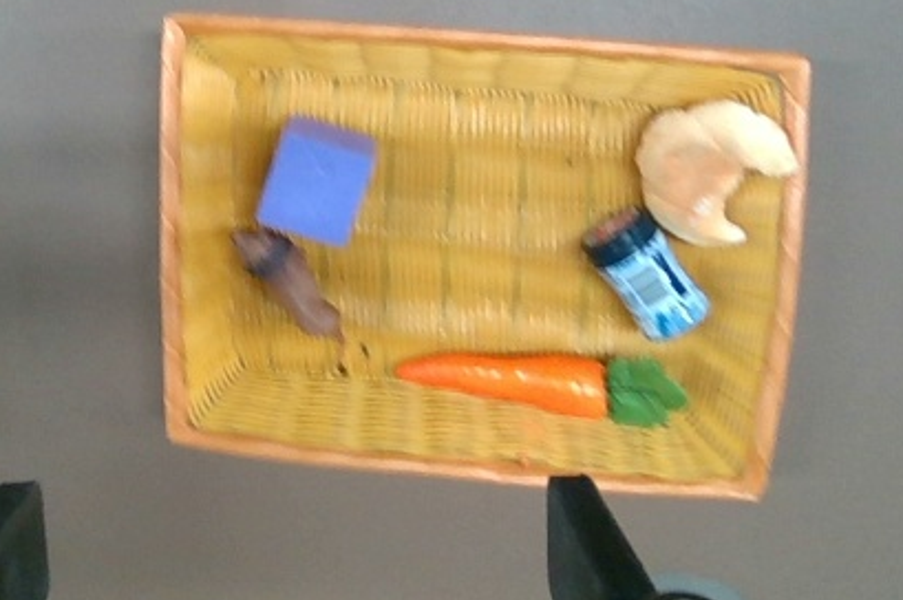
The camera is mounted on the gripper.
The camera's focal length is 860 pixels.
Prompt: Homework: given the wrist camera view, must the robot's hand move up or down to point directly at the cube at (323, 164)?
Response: Up

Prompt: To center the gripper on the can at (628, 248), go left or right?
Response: Right

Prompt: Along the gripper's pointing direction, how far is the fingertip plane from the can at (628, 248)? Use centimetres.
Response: Approx. 37.5 centimetres

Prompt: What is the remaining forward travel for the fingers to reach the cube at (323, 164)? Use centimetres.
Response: Approx. 37.0 centimetres

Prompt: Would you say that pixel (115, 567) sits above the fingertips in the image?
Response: No

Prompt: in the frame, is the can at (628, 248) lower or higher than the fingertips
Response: Higher

